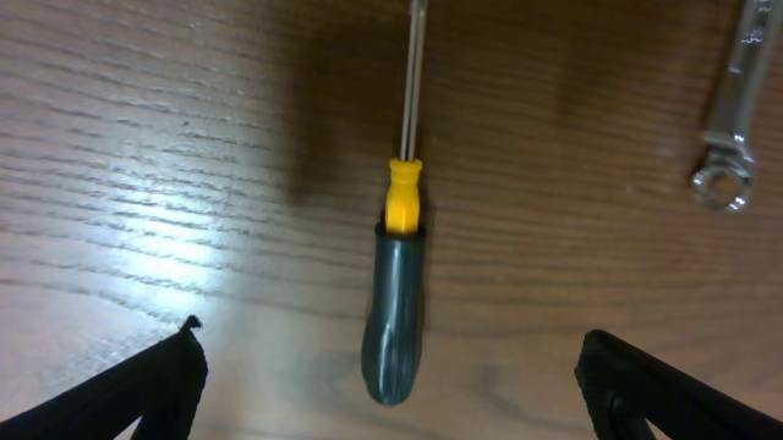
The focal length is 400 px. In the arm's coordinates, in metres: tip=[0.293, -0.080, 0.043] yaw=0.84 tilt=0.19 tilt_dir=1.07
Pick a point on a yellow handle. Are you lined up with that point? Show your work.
Yellow handle: at (404, 208)
Going straight down, the gripper lands at: (359, 254)
Error right in the picture ≈ 0.013 m
Error up in the picture ≈ 0.023 m
Picture right, in the arm's axes = (cos(yaw), sin(yaw)) = (cos(0.84), sin(0.84)) = (0.667, 0.745)
Picture up, in the arm's axes = (-sin(yaw), cos(yaw)) = (-0.745, 0.667)
Move = error right × picture right + error up × picture up = 0.013 × (0.667, 0.745) + 0.023 × (-0.745, 0.667) = (-0.008, 0.025) m
Target = tip + move = (0.293, -0.080) + (-0.008, 0.025) = (0.285, -0.055) m
Distance to move = √((-0.008)² + 0.025²) = 0.026 m
Lined up (within 0.02 m)? 0.026 ≥ 0.02, so no
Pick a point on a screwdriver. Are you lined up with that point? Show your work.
Screwdriver: at (393, 330)
Going straight down, the gripper lands at: (359, 254)
Error right in the picture ≈ 0.010 m
Error up in the picture ≈ -0.023 m
Picture right, in the arm's axes = (cos(yaw), sin(yaw)) = (cos(0.84), sin(0.84)) = (0.667, 0.745)
Picture up, in the arm's axes = (-sin(yaw), cos(yaw)) = (-0.745, 0.667)
Move = error right × picture right + error up × picture up = 0.010 × (0.667, 0.745) + (-0.023) × (-0.745, 0.667) = (0.024, -0.008) m
Target = tip + move = (0.293, -0.080) + (0.024, -0.008) = (0.317, -0.088) m
Distance to move = √(0.024² + (-0.008)²) = 0.025 m
Lined up (within 0.02 m)? 0.025 ≥ 0.02, so no
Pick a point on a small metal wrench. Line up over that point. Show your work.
Small metal wrench: at (729, 164)
Going straight down, the gripper lands at: (359, 254)
Error right in the picture ≈ 0.145 m
Error up in the picture ≈ 0.031 m
Picture right, in the arm's axes = (cos(yaw), sin(yaw)) = (cos(0.84), sin(0.84)) = (0.667, 0.745)
Picture up, in the arm's axes = (-sin(yaw), cos(yaw)) = (-0.745, 0.667)
Move = error right × picture right + error up × picture up = 0.145 × (0.667, 0.745) + 0.031 × (-0.745, 0.667) = (0.074, 0.129) m
Target = tip + move = (0.293, -0.080) + (0.074, 0.129) = (0.367, 0.049) m
Distance to move = √(0.074² + 0.129²) = 0.149 m
Already lined up (within 0.02 m)? 0.149 ≥ 0.02, so no
